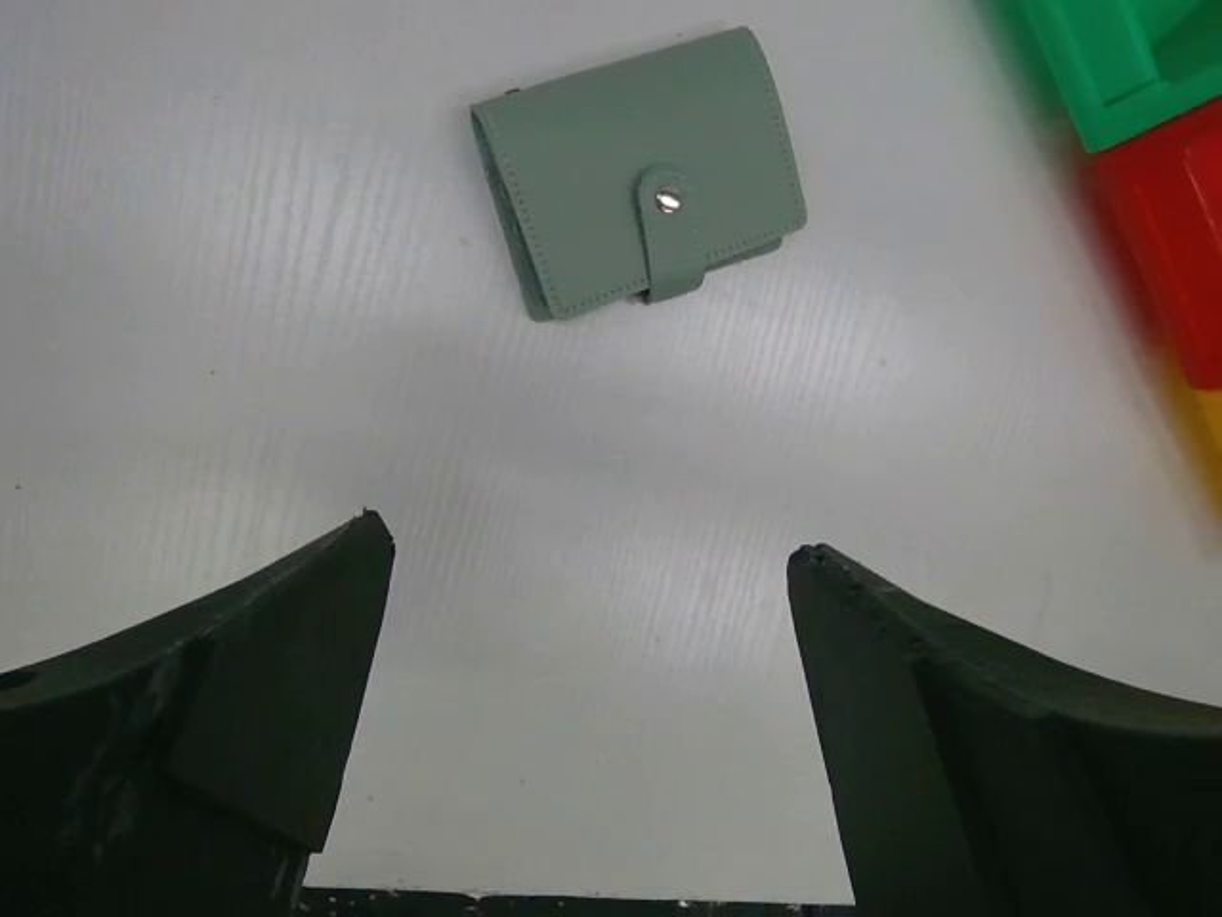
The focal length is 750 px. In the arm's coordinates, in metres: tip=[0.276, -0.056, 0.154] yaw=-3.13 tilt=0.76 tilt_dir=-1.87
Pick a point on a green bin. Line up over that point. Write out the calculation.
Green bin: pixel (1146, 58)
Where the gripper would land: (496, 461)
Error right in the image ≈ 0.235 m
Error up in the image ≈ 0.144 m
Image right, in the arm's axes = (cos(yaw), sin(yaw)) = (cos(-3.13), sin(-3.13)) = (-1.000, -0.012)
Image up, in the arm's axes = (-sin(yaw), cos(yaw)) = (0.012, -1.000)
Move = error right × image right + error up × image up = 0.235 × (-1.000, -0.012) + 0.144 × (0.012, -1.000) = (-0.233, -0.147) m
New position = tip + move = (0.276, -0.056) + (-0.233, -0.147) = (0.043, -0.203) m
Distance to move = √((-0.233)² + (-0.147)²) = 0.275 m
Lined up already (within 0.02 m)? 0.275 ≥ 0.02, so no
